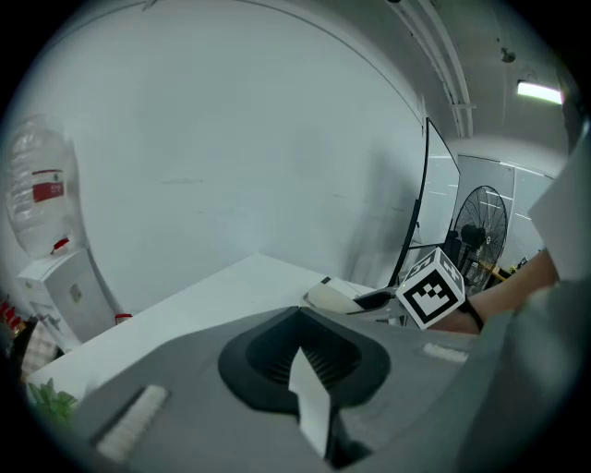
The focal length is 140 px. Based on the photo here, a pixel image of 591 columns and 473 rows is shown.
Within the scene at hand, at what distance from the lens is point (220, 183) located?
0.458m

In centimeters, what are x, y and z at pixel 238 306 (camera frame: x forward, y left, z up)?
(32.2, 14.9, -17.7)

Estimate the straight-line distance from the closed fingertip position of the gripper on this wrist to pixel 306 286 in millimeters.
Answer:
345

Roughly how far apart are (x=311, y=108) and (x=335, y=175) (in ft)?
1.126

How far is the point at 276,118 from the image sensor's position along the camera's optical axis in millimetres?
459

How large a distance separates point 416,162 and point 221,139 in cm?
167.7

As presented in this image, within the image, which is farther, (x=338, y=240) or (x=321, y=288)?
(x=338, y=240)

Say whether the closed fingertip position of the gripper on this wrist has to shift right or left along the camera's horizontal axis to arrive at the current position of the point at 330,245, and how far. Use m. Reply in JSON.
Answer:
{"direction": "right", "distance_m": 0.190}

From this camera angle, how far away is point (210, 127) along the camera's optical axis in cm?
37.0

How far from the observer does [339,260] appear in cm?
89.8

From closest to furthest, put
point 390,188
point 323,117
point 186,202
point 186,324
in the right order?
point 186,324
point 186,202
point 323,117
point 390,188

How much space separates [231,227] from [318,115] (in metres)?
0.644

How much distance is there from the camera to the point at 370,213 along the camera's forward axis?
0.900m

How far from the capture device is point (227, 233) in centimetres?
52.9

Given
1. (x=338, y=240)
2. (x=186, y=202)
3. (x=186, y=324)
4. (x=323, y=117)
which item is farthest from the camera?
(x=338, y=240)

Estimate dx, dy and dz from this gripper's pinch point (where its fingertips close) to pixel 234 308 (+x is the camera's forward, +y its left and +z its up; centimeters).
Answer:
(20.3, 16.6, -12.5)

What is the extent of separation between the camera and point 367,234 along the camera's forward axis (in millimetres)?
951

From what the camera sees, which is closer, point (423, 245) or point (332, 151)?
point (332, 151)

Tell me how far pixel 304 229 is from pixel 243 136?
19.20 inches

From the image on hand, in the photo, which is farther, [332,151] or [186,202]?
[332,151]

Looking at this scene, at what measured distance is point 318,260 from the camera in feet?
2.640

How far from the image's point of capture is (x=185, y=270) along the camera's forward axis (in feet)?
1.579

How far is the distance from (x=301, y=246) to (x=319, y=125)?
60.1 cm

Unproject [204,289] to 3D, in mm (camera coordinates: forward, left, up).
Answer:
(351, 270, -153)

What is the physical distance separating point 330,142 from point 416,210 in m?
0.624

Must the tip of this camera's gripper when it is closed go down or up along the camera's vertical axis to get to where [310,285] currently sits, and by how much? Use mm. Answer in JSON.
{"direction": "down", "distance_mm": 107}

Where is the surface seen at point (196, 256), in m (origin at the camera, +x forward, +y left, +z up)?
(0.491, 0.407, -0.077)
